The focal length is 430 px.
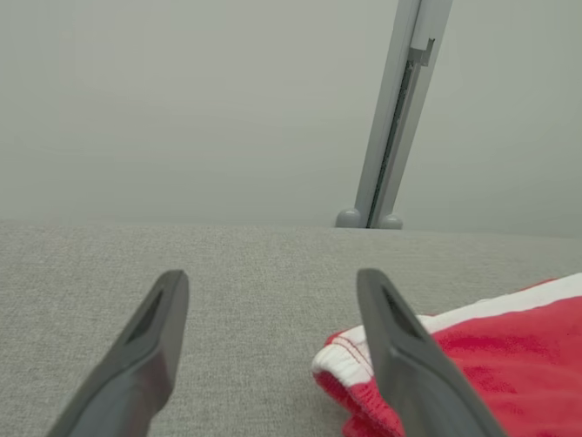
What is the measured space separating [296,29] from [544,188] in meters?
0.480

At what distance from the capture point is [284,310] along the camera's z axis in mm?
258

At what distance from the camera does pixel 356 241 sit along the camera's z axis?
1.199ft

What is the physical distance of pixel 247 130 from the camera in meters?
0.637

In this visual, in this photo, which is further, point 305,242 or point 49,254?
point 305,242

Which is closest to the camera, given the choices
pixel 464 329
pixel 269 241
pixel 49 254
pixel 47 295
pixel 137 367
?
pixel 137 367

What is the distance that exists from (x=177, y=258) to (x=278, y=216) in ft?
1.331

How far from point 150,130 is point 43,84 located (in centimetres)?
14.9

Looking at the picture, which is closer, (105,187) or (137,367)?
(137,367)

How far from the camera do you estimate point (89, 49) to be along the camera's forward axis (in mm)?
564

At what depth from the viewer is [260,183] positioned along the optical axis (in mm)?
679

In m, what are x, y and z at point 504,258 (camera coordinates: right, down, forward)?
(0.179, 0.034, 0.357)

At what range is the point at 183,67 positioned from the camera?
0.588 metres

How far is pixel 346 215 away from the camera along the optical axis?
72.1cm

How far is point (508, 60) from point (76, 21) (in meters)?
0.580

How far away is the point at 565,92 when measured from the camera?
644 millimetres

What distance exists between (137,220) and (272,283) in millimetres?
464

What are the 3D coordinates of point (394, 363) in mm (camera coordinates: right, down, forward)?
(20, 27, 79)

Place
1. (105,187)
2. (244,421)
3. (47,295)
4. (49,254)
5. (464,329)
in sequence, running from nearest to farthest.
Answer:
(244,421), (464,329), (47,295), (49,254), (105,187)

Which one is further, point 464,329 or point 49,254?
point 49,254

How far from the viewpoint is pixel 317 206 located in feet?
2.331

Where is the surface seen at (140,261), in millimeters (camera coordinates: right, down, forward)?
(-106, 30, 298)

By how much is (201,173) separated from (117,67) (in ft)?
0.601
